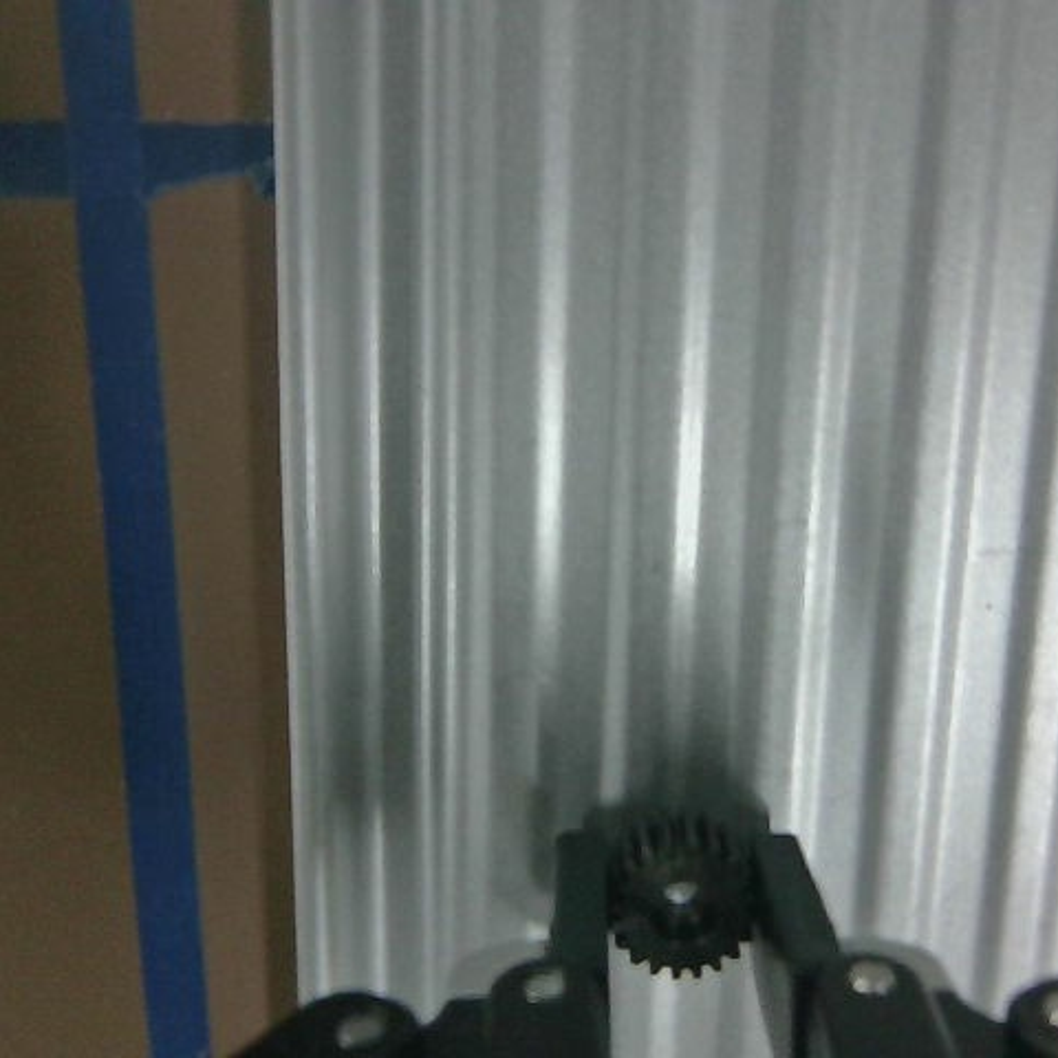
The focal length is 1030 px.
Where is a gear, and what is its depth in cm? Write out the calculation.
Pixel: (682, 902)
Edges: (681, 814), (681, 973)
Span in pixels = 973 - 814 = 159 px
Real span ~ 2.2 cm
Depth = focal length * real span / span in pixels = 1030 * 2.2 / 159 = 14.3 cm
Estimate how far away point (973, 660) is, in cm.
15.4
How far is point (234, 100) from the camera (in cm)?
14.0
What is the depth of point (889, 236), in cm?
14.2
